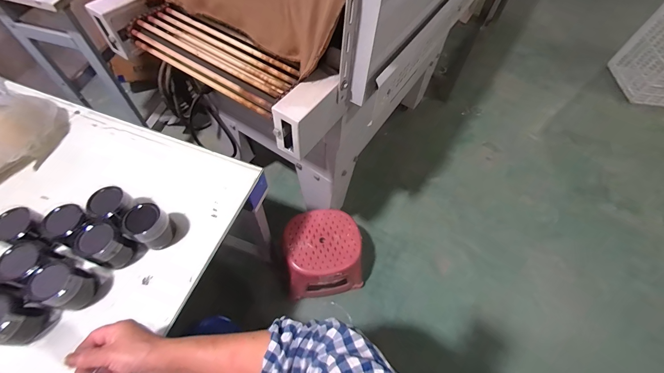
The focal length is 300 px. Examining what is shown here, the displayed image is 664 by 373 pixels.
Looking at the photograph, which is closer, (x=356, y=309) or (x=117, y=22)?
(x=117, y=22)

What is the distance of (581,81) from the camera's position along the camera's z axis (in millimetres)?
1818

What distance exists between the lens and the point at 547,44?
1.966m

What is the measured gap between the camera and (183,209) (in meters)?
0.610

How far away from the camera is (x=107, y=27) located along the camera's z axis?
658mm

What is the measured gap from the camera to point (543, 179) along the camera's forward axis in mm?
1409

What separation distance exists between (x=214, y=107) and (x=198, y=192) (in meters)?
0.496

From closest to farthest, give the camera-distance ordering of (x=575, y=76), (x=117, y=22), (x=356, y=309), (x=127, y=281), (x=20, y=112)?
(x=127, y=281), (x=20, y=112), (x=117, y=22), (x=356, y=309), (x=575, y=76)

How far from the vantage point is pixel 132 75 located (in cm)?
148.4

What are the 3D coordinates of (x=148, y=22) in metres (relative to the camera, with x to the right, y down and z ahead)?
(-0.420, -0.376, 0.679)

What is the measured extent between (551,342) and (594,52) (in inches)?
75.81

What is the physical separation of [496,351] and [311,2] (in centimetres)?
124.0

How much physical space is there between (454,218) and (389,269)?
35.8cm

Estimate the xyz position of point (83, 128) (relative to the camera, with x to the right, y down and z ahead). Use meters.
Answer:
(-0.571, -0.133, 0.682)

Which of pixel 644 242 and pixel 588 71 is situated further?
pixel 588 71

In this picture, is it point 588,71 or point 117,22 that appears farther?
point 588,71

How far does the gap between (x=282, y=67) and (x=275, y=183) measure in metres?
0.800

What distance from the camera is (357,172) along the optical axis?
1658mm

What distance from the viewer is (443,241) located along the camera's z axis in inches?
47.43

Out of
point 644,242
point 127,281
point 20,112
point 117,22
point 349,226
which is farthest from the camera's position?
point 644,242

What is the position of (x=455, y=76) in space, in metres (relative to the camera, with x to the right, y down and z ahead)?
(0.659, -0.586, 1.579)

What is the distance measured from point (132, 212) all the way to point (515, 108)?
180.2cm

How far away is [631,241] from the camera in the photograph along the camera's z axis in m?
1.339
